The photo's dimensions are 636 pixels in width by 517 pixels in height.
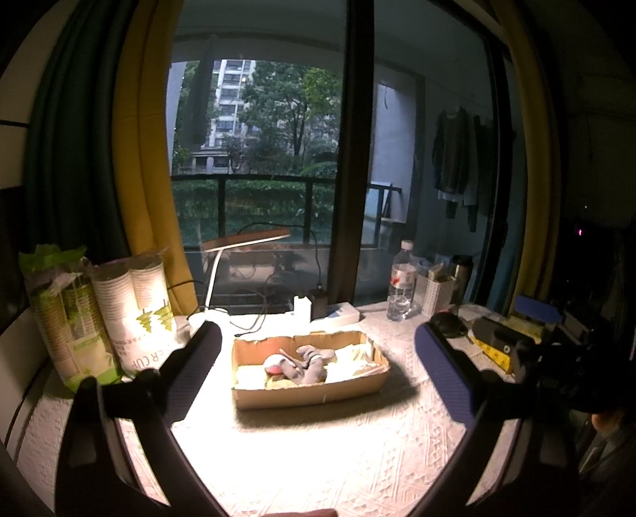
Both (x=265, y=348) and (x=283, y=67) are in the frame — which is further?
(x=283, y=67)

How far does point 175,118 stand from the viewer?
0.49 metres

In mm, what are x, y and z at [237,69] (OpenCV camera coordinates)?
(-218, -521, 503)

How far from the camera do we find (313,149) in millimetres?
659

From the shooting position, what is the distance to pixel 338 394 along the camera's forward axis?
35.7 centimetres

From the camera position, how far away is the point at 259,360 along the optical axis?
435mm

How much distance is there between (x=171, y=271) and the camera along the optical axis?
19.75 inches

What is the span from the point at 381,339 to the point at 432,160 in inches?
28.31

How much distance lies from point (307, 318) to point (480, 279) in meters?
0.99

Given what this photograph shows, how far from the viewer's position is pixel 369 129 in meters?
0.62

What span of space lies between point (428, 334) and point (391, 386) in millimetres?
390

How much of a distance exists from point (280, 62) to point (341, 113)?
247mm

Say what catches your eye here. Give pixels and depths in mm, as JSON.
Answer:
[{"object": "cardboard box", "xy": [313, 393], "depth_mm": 338}]

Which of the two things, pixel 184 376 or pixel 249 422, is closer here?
pixel 184 376

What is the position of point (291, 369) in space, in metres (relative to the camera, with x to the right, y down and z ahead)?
(-0.041, 0.189, 0.377)

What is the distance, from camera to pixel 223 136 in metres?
0.56

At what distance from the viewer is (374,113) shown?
680 mm

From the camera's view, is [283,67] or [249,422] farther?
[283,67]
